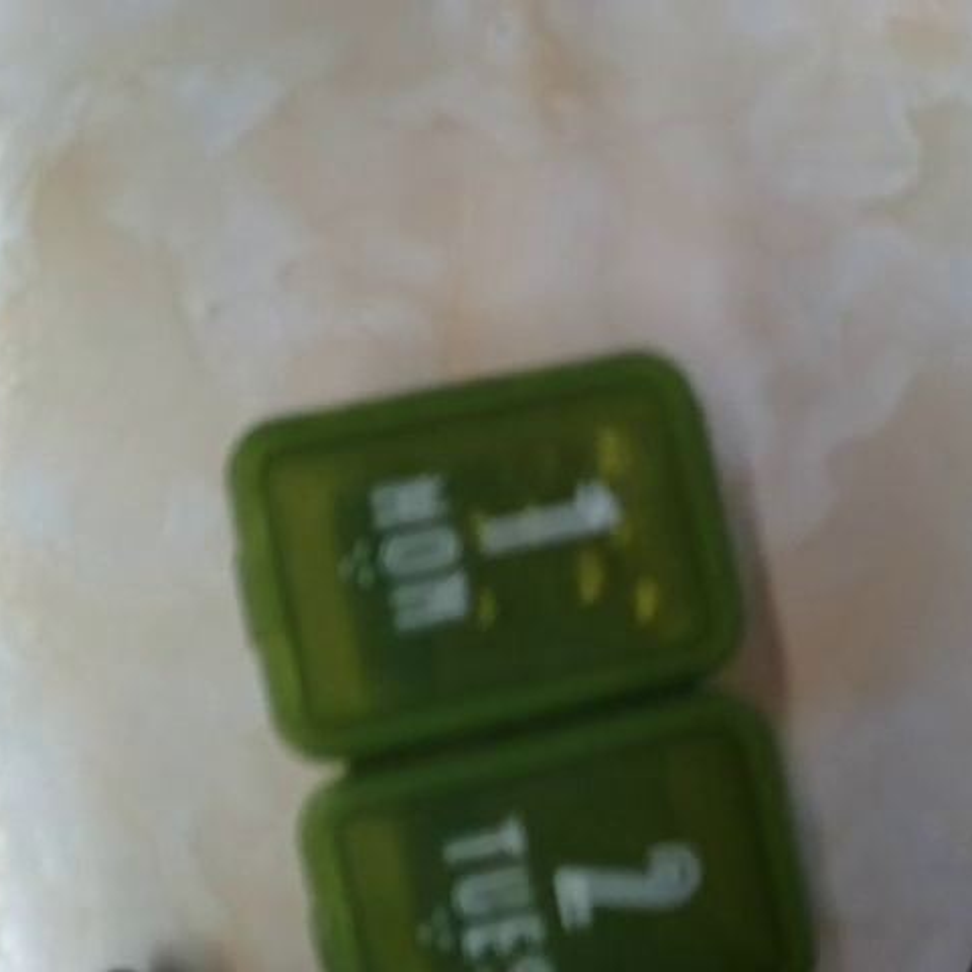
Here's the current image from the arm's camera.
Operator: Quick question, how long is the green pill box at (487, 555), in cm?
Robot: Roughly 4.0 centimetres.
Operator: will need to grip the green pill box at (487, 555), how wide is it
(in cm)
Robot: roughly 2.8 centimetres
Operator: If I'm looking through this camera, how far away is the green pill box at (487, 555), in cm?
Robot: Close to 8.3 centimetres.
